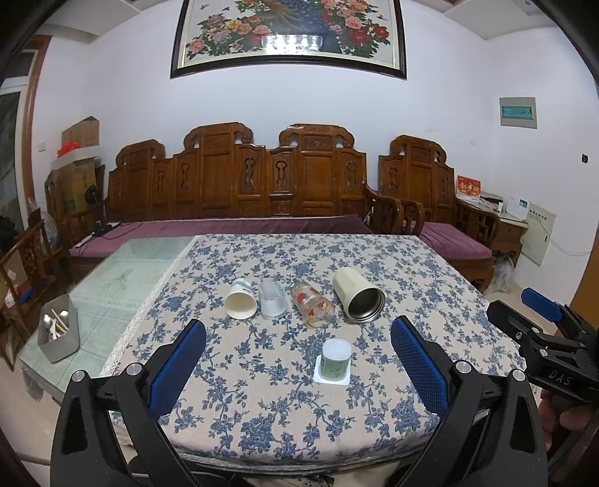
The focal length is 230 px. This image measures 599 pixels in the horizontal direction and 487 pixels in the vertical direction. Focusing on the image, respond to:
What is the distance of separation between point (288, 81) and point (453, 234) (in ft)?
5.058

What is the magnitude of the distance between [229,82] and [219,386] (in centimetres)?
176.4

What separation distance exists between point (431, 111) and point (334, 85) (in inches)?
31.60

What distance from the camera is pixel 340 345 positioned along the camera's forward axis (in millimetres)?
345

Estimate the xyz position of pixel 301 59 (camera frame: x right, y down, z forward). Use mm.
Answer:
(20, -1389, 1197)

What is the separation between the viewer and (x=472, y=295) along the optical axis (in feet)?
1.801

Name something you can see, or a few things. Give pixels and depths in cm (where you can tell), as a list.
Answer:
- grey container (60, 330)
- cream steel tumbler (358, 300)
- printed glass (313, 309)
- paper cup (242, 304): 47.3 cm
- glass-topped table (124, 274)
- floral tablecloth (285, 405): 30.1 cm

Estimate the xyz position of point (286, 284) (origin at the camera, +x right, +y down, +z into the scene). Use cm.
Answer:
(-3.4, 8.0, 60.9)

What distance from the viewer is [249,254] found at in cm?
76.5

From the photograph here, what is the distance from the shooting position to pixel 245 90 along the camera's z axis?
1.290m

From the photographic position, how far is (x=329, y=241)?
0.875 metres

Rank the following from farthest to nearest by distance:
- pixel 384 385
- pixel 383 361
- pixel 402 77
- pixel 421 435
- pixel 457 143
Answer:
1. pixel 457 143
2. pixel 402 77
3. pixel 383 361
4. pixel 384 385
5. pixel 421 435

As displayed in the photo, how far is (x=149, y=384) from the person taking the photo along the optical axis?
59mm

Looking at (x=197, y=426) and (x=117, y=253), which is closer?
(x=197, y=426)

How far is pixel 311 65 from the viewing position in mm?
1233

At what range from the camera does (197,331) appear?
102mm

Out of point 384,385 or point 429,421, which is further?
point 384,385

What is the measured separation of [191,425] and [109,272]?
66.0 cm
